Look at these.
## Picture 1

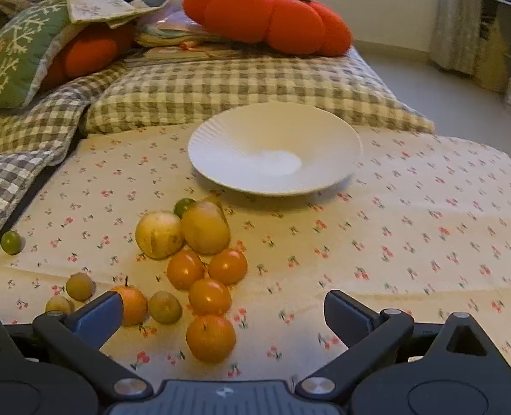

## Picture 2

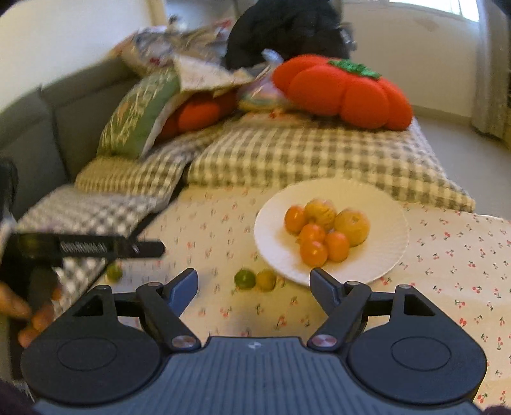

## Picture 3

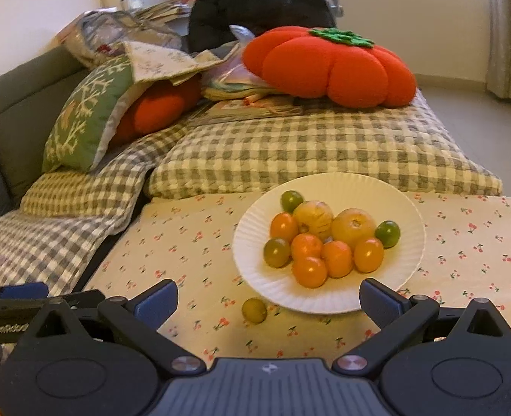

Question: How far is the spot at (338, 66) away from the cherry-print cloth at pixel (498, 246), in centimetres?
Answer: 37.9

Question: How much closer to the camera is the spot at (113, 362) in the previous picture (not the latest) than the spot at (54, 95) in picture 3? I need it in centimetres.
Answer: 69.3

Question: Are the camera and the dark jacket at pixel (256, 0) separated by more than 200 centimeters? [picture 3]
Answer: No

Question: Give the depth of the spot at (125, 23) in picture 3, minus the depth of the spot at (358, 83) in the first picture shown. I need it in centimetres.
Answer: 38.9

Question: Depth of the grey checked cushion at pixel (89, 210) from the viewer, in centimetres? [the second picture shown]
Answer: 42.9

